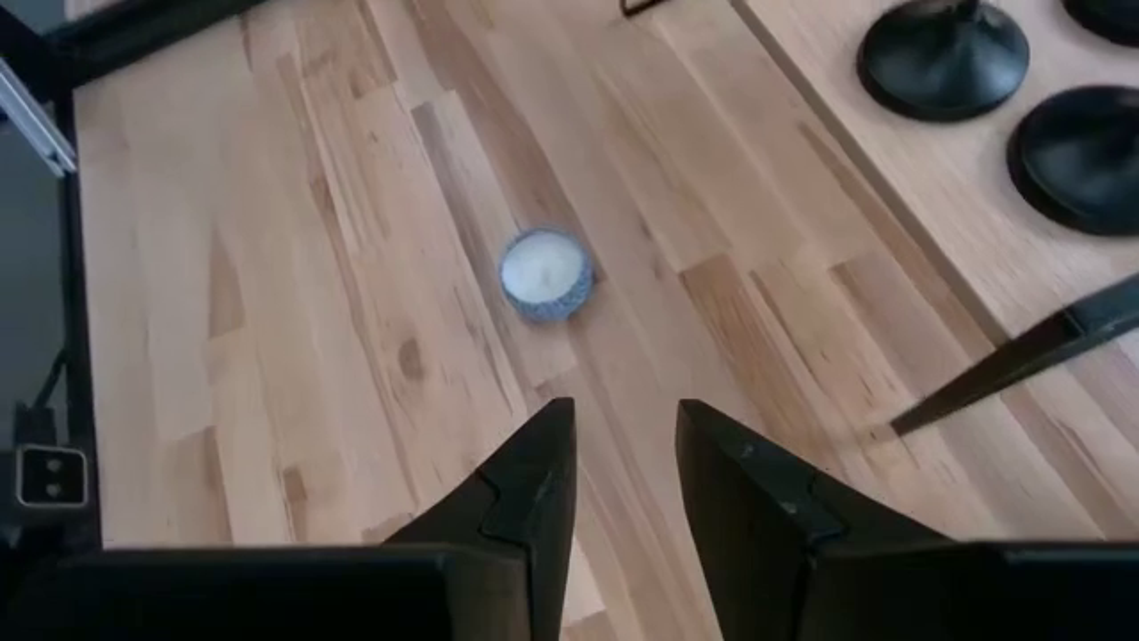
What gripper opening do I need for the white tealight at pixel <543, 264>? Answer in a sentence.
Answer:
A gripper closing on the white tealight at pixel <543, 264> needs an opening of about 53mm.
